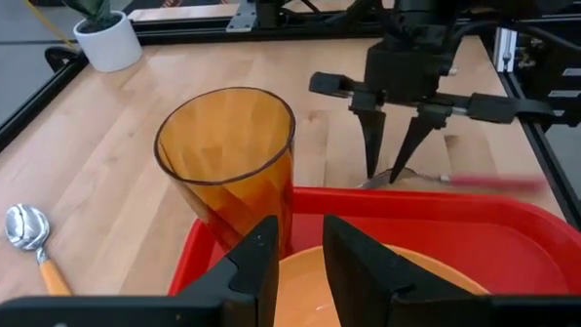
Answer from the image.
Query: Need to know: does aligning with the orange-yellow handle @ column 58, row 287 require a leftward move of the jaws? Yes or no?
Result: yes
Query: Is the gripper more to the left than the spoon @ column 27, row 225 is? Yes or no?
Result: no
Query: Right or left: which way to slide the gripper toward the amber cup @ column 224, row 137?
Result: left
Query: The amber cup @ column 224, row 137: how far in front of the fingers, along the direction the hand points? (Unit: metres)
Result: 0.143 m
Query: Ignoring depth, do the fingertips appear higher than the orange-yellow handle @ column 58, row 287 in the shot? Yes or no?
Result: yes
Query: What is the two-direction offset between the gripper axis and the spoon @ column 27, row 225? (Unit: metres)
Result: 0.283 m left; 0.113 m down
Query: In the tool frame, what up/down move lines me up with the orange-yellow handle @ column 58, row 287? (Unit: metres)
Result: 0.155 m down
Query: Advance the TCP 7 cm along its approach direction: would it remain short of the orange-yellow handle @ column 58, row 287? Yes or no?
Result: yes
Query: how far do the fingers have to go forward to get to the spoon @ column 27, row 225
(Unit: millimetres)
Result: 212 mm
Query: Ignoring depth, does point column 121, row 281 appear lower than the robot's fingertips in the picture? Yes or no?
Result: yes
